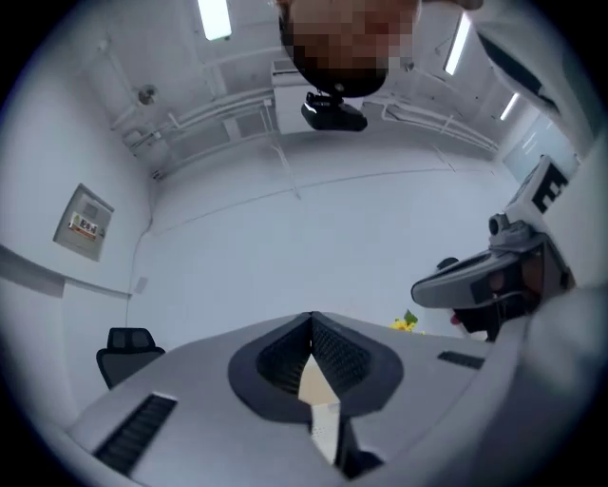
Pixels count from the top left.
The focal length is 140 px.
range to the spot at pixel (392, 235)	111.4 centimetres
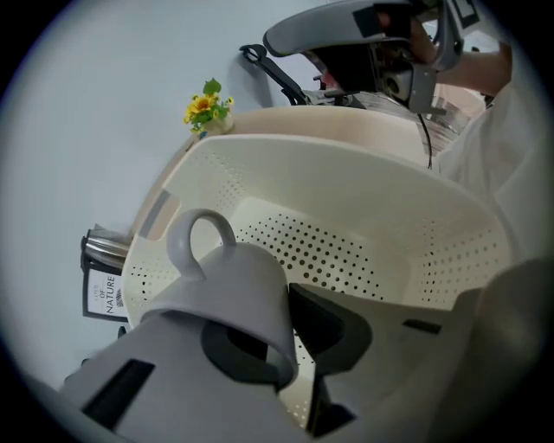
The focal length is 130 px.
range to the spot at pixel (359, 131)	29.5 centimetres
